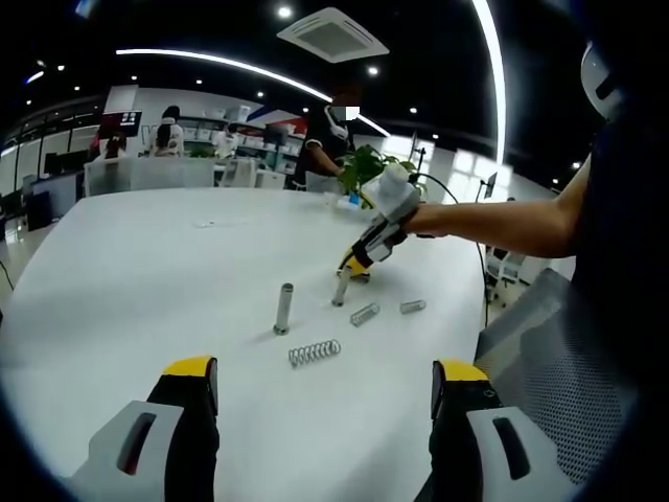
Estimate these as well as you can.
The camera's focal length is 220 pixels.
Judging by depth only, is pixel (406, 109) nearer to the viewer than pixel (320, 121)? Answer yes or no.
No
Give me the direct distance from pixel (212, 112) to pixel (189, 314).
That's roughly 5.1 m.
Work out how far pixel (189, 314) is from the camera's viewpoint.
Around 0.2 m.
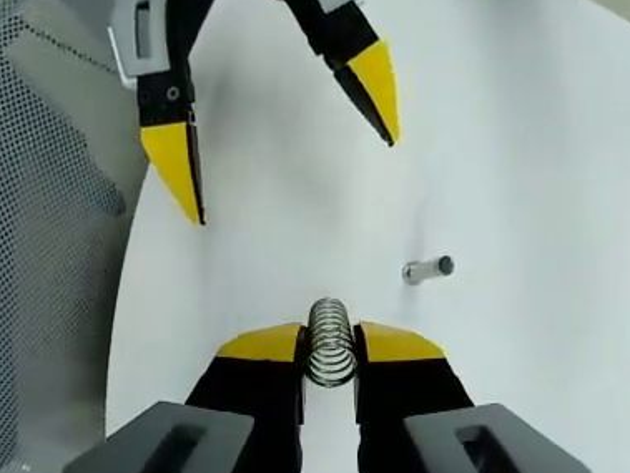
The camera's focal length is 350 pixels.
Judging by depth only, is pixel (418, 88) nearer to the viewer than pixel (196, 289)? Answer yes or no.
No
Work out how far pixel (65, 410) is from the camera's viewpoint.
Around 0.2 m.
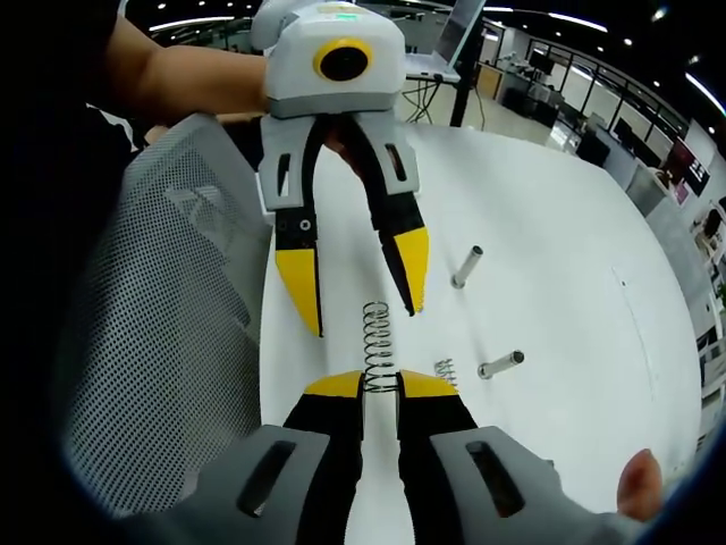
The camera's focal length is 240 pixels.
Judging by depth only, is pixel (248, 396) nearer to the viewer than pixel (506, 169)? Answer yes or no.
Yes
Work out how far pixel (534, 112) is from the camera's viewpoint.
Around 3.4 m.
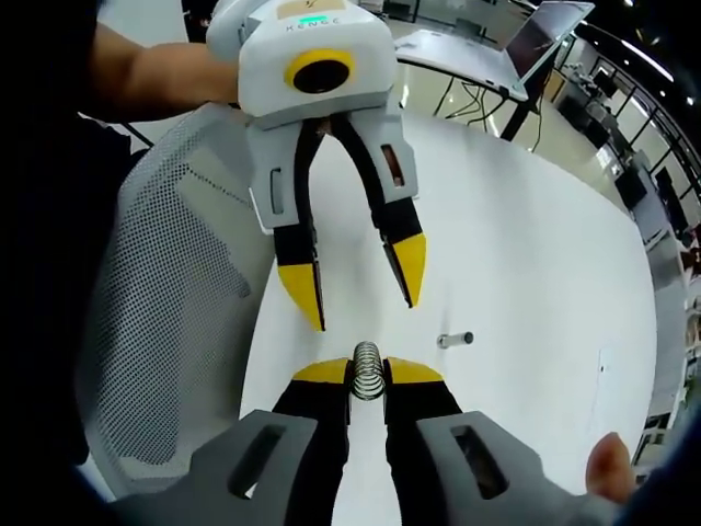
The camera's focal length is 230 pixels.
Judging by depth only, is pixel (330, 63) nearer to the viewer than pixel (301, 143)? Answer yes or no.
Yes
Work out how far pixel (551, 243) is from the camera's viewpoint.
Around 0.3 m.
